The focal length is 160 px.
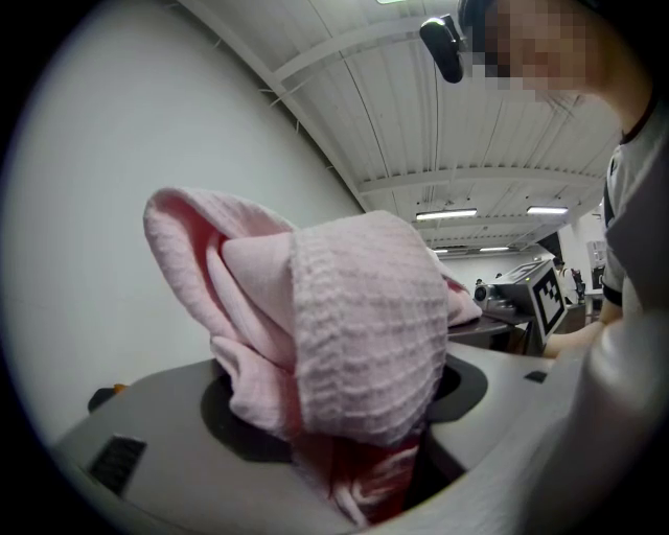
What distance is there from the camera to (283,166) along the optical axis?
3.834ft

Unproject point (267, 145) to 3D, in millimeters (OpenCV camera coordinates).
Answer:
(-548, -930, 993)

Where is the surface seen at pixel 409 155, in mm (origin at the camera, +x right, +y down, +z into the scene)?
(912, -1408, 1675)

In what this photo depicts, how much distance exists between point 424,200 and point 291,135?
2.48 m

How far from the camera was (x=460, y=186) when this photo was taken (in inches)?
79.89

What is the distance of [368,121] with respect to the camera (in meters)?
1.29

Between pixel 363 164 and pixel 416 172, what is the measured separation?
78.5cm

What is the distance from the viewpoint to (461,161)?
156.2 cm

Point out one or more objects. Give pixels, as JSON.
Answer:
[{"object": "cloth", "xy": [354, 334]}]

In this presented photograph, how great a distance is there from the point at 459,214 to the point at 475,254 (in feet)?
7.31

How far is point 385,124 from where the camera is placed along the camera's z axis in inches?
51.55

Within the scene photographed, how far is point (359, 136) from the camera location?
4.910ft

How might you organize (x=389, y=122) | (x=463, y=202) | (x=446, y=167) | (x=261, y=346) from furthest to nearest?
(x=463, y=202) > (x=446, y=167) > (x=389, y=122) > (x=261, y=346)

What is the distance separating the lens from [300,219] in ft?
4.48

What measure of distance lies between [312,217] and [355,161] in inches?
43.91

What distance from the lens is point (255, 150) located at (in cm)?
90.9

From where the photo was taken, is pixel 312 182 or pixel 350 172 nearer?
pixel 312 182

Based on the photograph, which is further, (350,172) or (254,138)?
(350,172)
